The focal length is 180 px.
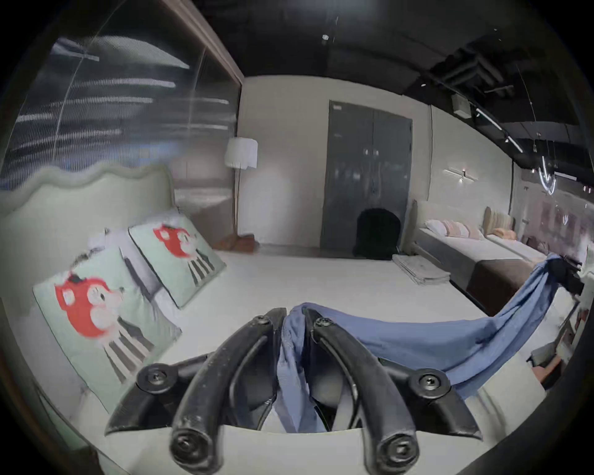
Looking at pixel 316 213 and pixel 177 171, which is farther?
pixel 316 213

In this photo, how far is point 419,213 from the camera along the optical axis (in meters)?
2.38

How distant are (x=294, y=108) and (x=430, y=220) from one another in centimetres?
277.8

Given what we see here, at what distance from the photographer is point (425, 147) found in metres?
2.24

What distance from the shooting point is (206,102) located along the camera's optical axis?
1.37m

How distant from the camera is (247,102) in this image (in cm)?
215.1

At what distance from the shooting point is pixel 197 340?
0.47 m

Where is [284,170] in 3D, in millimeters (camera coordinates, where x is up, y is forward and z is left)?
(977, 2472, 198)

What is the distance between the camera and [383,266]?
108.5cm

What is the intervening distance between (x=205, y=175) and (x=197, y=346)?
5.777 feet

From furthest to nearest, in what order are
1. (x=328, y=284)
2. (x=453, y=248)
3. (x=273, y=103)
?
(x=273, y=103) > (x=453, y=248) > (x=328, y=284)

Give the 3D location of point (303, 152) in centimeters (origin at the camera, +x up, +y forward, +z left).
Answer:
(123.3, 238.7, -7.9)

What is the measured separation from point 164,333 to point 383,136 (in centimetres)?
319.4

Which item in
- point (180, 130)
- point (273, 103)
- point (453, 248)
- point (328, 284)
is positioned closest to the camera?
point (328, 284)

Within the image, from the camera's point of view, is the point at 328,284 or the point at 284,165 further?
the point at 284,165

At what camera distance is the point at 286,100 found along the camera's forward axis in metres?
2.13

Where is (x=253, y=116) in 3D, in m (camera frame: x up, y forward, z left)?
(1.847, 2.223, 0.667)

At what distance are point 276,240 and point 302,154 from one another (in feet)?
4.54

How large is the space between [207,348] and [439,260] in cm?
260.8

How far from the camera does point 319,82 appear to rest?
6.609 feet

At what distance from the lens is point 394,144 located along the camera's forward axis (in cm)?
228.6

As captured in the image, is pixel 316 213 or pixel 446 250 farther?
pixel 316 213

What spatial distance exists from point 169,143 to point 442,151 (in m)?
3.91
